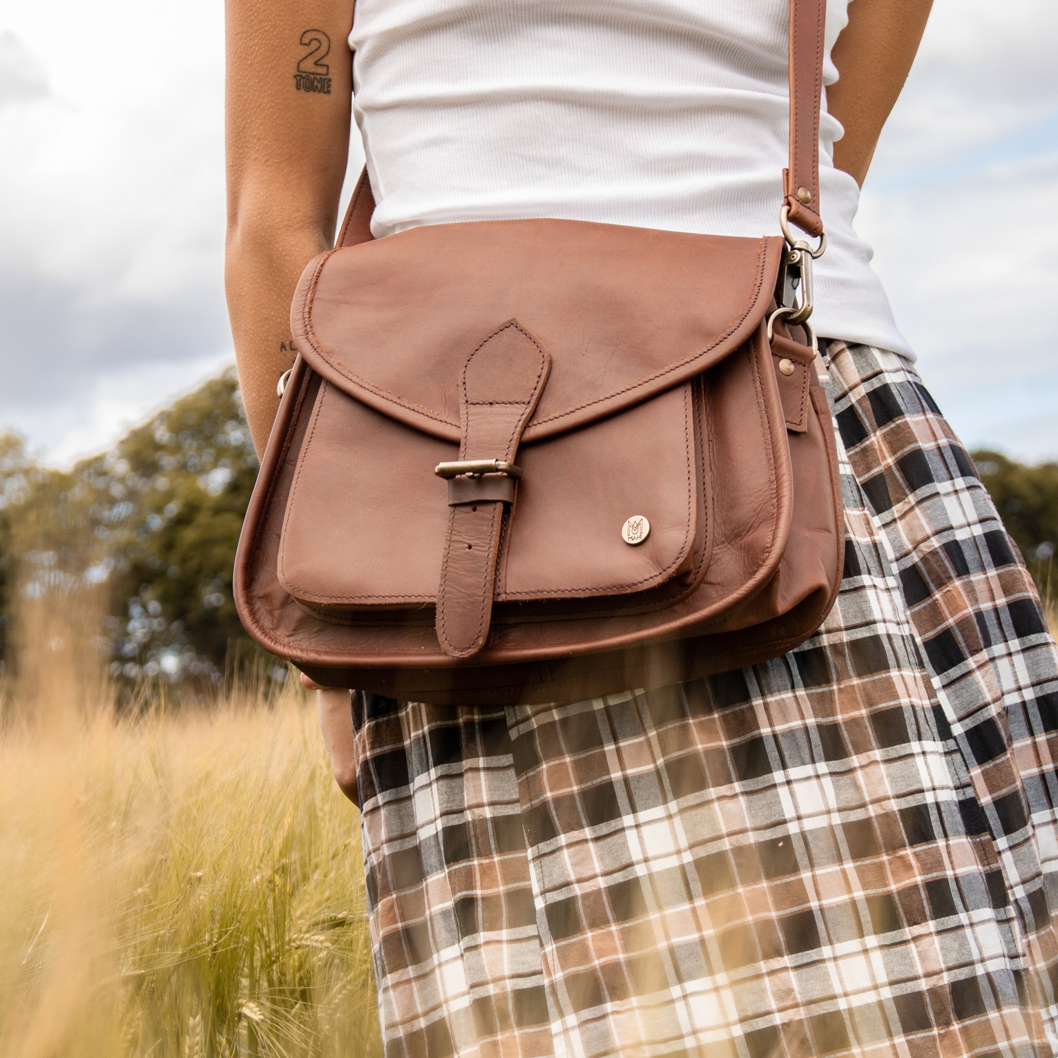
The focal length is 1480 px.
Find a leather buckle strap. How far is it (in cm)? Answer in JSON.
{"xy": [493, 481], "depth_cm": 76.4}
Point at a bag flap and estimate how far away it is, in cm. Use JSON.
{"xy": [549, 292], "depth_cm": 80.7}
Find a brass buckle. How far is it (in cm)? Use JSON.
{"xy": [477, 469], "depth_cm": 75.9}
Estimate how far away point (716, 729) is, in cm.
77.2
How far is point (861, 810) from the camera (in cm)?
75.5
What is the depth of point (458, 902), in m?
0.806
